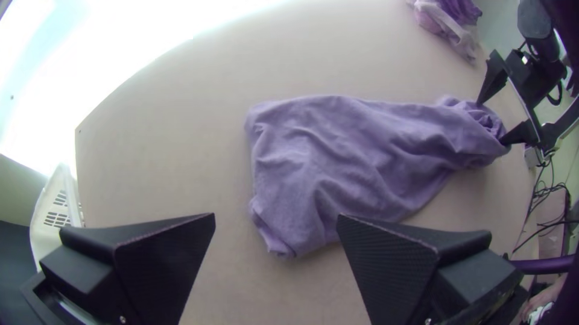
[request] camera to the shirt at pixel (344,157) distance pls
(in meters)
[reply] 0.229 m
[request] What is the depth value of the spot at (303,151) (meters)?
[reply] 0.229 m
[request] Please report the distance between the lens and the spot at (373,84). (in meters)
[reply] 0.284 m
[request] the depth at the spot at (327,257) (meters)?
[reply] 0.219 m
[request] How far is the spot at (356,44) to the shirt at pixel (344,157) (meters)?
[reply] 0.239 m
